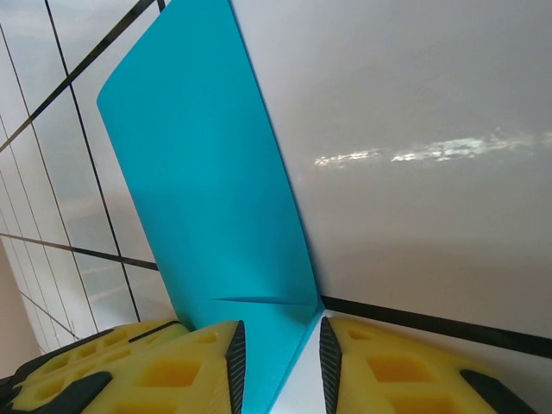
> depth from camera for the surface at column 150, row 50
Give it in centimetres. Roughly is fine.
12
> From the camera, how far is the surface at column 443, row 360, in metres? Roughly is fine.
0.07
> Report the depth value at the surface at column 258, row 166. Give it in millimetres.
97
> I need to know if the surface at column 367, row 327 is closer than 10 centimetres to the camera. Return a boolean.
true
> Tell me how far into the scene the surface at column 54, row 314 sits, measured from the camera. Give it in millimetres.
397
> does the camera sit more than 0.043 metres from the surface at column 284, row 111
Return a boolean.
true
